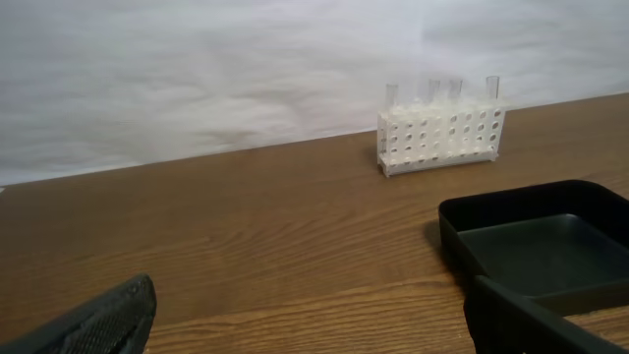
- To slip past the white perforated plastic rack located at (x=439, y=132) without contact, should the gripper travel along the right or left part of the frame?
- Left
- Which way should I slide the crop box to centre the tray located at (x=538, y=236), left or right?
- Right
